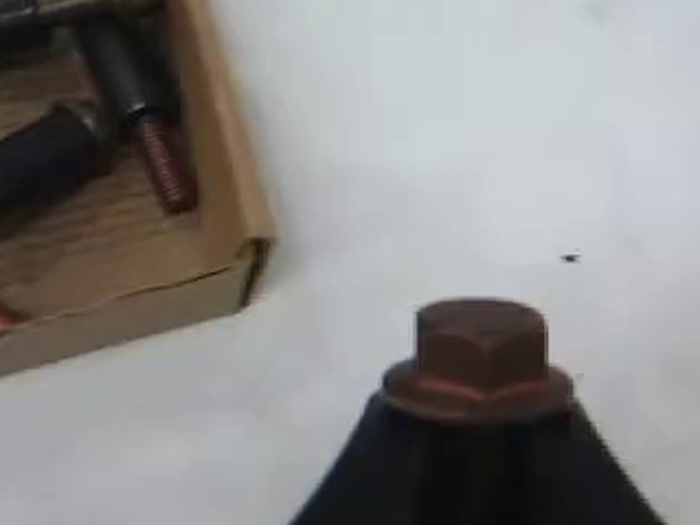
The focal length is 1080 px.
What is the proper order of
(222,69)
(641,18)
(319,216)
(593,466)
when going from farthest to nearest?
(641,18)
(319,216)
(222,69)
(593,466)

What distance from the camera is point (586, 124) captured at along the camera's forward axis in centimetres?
33.6

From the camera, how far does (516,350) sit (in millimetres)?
106

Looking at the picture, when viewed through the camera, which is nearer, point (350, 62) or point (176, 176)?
point (176, 176)

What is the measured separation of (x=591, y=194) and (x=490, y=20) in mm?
68

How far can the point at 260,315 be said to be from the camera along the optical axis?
0.969ft

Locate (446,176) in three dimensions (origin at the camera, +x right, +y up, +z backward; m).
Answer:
(0.029, 0.025, -0.321)

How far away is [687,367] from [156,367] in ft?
0.481

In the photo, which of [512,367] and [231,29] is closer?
[512,367]

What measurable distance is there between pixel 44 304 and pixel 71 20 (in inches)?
3.03

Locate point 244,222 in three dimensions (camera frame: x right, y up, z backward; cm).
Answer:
(-2.5, 1.0, -26.1)

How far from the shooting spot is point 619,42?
0.350 meters

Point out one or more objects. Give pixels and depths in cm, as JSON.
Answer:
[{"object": "copper bolt", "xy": [481, 356], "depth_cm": 10.5}, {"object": "cardboard box", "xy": [202, 86], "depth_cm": 28.0}]

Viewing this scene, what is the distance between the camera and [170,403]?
283 mm

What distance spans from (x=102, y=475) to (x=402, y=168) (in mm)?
117

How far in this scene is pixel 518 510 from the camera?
107 millimetres

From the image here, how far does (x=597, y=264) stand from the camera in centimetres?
31.6

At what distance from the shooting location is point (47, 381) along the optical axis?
0.922 ft
